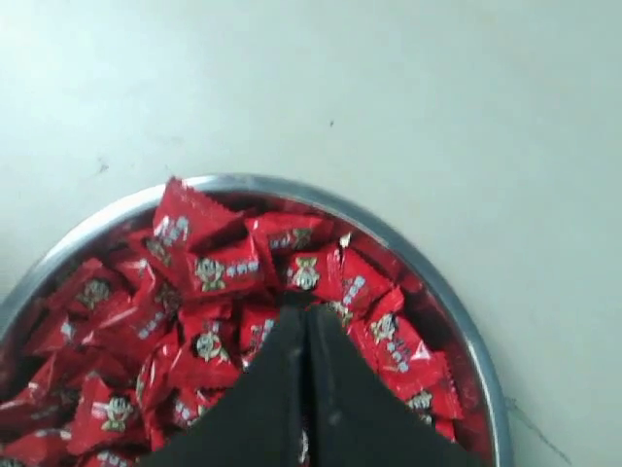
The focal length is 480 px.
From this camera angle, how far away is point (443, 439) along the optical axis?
66 millimetres

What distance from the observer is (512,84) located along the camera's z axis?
259 millimetres

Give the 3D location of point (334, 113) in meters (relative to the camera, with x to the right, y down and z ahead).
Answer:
(0.014, -0.054, 0.259)

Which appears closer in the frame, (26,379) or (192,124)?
(26,379)

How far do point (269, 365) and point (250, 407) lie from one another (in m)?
0.01

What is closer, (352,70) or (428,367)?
(428,367)

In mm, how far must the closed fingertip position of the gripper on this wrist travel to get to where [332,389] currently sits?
41

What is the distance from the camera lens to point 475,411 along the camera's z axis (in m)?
0.21

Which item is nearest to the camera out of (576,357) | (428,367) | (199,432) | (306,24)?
(199,432)

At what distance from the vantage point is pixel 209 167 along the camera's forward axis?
0.840 feet

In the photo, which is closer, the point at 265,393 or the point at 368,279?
the point at 265,393

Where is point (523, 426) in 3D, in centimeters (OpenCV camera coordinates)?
(10.3, 10.3, 23.3)

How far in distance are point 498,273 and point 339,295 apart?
0.08 meters

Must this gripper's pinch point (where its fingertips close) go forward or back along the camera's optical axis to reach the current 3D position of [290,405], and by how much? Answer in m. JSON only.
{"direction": "back", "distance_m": 0.046}

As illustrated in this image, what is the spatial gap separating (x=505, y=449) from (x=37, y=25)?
315 mm

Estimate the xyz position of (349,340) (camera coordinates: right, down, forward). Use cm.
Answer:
(0.8, 2.6, 9.8)

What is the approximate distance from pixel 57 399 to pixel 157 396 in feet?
0.17

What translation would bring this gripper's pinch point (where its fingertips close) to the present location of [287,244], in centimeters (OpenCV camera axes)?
(-1.0, -1.7, 10.1)

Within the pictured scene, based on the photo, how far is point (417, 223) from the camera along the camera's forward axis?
0.819 feet

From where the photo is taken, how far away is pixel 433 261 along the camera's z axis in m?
0.25

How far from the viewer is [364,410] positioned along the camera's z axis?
0.07 metres

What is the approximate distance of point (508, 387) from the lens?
0.775 feet

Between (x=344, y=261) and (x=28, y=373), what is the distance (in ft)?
0.51

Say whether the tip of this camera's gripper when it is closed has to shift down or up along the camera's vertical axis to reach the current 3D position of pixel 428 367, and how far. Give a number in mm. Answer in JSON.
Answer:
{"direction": "down", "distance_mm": 37}

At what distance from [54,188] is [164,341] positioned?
0.354 ft

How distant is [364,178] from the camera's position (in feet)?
0.83

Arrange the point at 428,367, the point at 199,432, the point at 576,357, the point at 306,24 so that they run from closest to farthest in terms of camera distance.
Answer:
the point at 199,432
the point at 428,367
the point at 576,357
the point at 306,24
